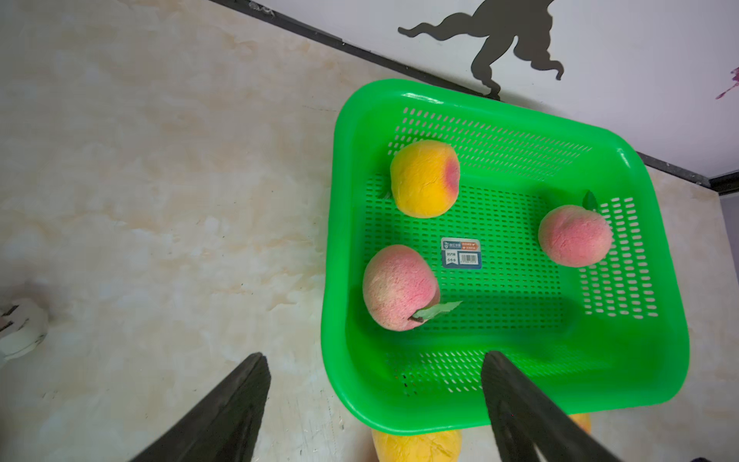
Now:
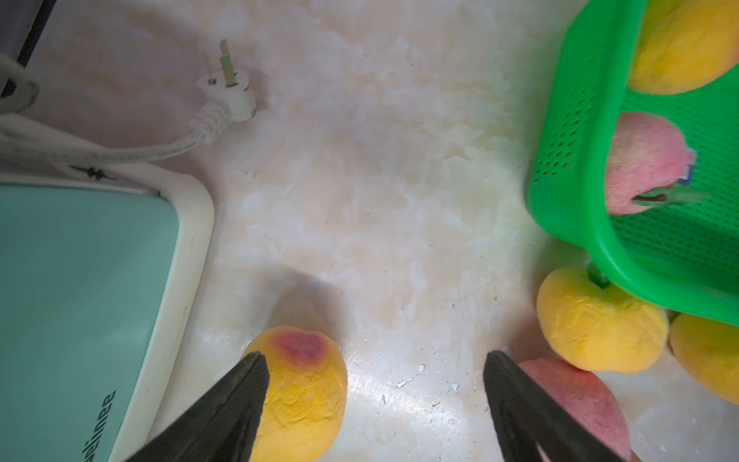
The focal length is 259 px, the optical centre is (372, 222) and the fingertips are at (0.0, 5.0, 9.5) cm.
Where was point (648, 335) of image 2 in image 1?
[437, 447]
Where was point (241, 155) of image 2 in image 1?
[36, 379]
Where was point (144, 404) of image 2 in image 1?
out of view
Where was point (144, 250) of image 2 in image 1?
out of view
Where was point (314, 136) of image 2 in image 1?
[125, 331]
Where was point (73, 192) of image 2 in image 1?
out of view
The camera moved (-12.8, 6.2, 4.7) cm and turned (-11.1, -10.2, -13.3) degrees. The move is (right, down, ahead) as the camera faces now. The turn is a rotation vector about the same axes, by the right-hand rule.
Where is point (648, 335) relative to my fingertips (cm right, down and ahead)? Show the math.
Match in image 1: (437, 447)
Lens distortion: small
With the camera's turn undone = (437, 447) rotated by (11.1, 10.2, 13.3) degrees = (431, 390)
Disparity in x = 431 - 648 = -217 px
Pixels from centre = 431 - 372 = 59 px
Depth = (focal length × move right - pixels from centre × move ahead) / disparity = (259 × (-12.8) - 59 × 4.7) / (-217) = (-3315.2 - 277.3) / (-217) = -3592.5 / (-217) = 16.6 cm
Right of the camera ≈ 17.8 cm
Down from the camera ≈ 6.8 cm
From the fingertips = (right, down, depth) - fingertips = (17.8, 6.8, 16.6) - (0.0, 5.0, 9.5) = (17.8, 1.8, 7.1) cm
Between the fingers? no
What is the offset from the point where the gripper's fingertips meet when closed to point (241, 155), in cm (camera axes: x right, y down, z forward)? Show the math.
Match in image 1: (36, 379)
Lens distortion: small
With the camera's turn undone = (36, 379) rotated by (11.1, 10.2, 13.3) degrees = (137, 241)
Disparity in x = 137 - 241 = -104 px
Pixels from centre = 137 - 372 = -235 px
Depth = (focal length × move right - pixels from centre × move ahead) / disparity = (259 × (-12.8) - (-235) × 4.7) / (-104) = (-3315.2 - (-1104.5)) / (-104) = -2210.7 / (-104) = 21.3 cm
Right of the camera ≈ -10.8 cm
Down from the camera ≈ -5.2 cm
From the fingertips = (right, down, depth) - fingertips = (-10.8, -5.2, 21.3) - (0.0, 5.0, 9.5) = (-10.8, -10.2, 11.8) cm
Between the fingers? no
